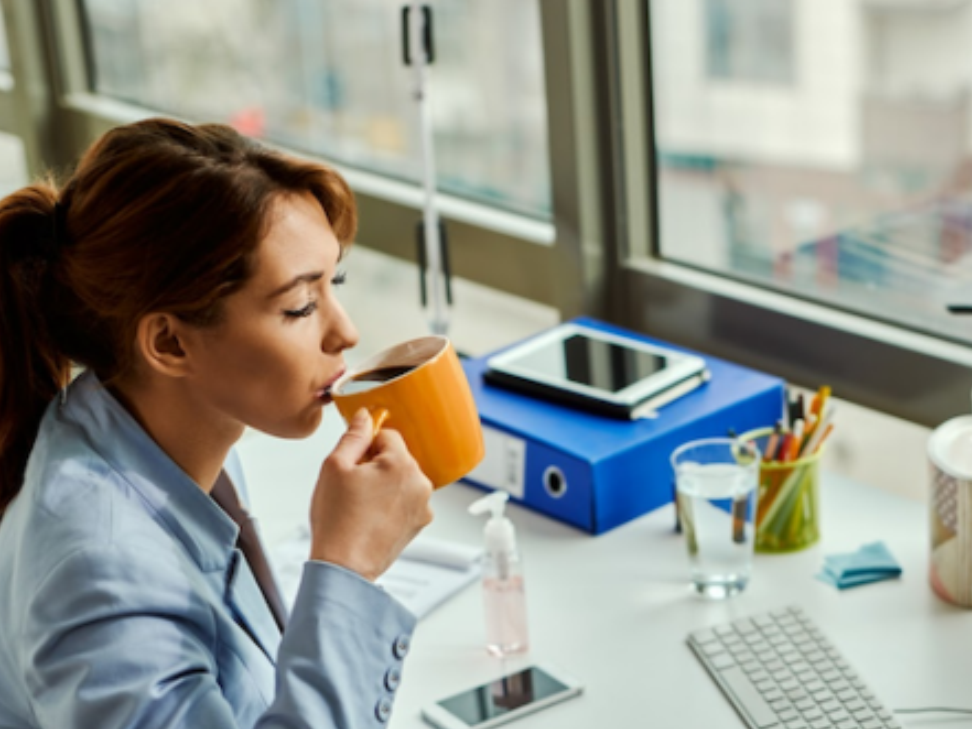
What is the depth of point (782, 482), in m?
1.70
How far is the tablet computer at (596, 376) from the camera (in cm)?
189.1
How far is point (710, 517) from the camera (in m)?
1.64
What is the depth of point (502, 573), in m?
1.54
